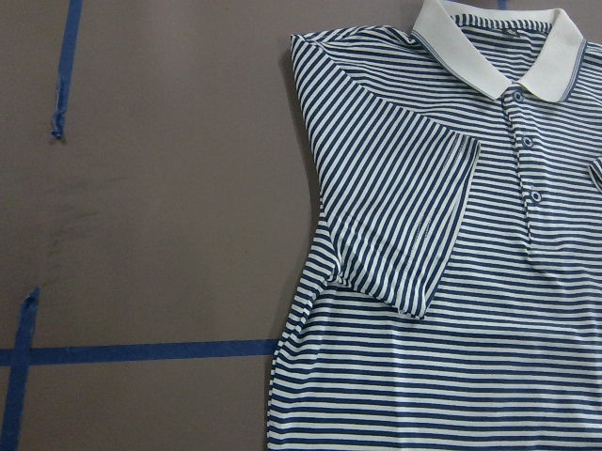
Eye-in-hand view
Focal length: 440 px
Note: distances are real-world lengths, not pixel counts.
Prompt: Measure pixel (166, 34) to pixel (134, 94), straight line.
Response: 2.5 inches

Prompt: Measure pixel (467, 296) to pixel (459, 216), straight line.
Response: 2.4 inches

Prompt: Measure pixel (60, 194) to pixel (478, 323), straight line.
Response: 12.1 inches

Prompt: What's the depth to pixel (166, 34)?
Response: 14.1 inches

